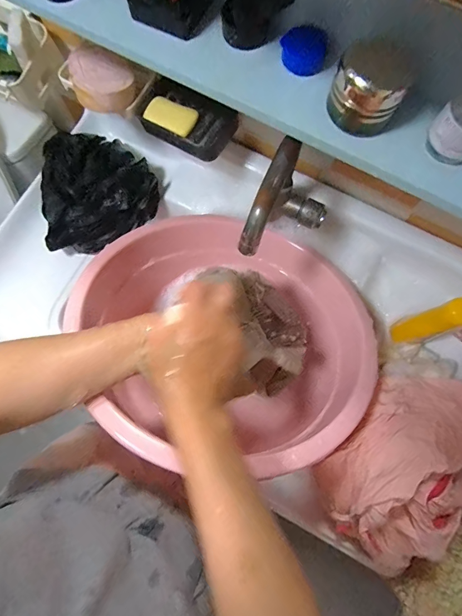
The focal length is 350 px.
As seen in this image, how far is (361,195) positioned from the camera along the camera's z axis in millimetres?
575

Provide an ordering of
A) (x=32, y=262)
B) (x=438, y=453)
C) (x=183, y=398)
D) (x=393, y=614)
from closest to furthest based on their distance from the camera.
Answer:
(x=183, y=398)
(x=438, y=453)
(x=32, y=262)
(x=393, y=614)

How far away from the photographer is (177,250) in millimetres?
606

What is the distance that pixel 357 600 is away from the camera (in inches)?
55.17

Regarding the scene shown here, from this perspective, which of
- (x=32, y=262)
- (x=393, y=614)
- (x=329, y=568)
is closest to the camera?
(x=32, y=262)

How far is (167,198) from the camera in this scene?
2.080 ft

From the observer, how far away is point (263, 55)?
1.235 ft

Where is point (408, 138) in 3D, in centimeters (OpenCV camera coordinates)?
(18.7, -17.7, 36.8)

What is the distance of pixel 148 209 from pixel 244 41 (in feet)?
1.074

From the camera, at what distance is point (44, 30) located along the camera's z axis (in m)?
0.568

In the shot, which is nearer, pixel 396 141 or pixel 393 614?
pixel 396 141

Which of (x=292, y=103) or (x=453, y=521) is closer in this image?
(x=292, y=103)

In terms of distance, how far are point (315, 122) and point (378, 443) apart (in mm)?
396

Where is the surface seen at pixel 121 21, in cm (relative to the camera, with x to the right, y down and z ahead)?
(-12.1, -31.6, 38.8)

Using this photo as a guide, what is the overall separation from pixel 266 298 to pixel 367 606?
1.459 metres

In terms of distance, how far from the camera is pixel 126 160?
0.585 meters

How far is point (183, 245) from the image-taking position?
0.604 meters

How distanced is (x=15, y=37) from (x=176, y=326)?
0.567 m

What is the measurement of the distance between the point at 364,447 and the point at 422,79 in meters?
0.420

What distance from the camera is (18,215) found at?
23.70 inches

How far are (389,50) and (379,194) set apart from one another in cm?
25.1

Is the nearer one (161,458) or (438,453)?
(161,458)

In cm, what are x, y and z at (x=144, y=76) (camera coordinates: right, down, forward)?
(-12.8, -34.2, 51.9)
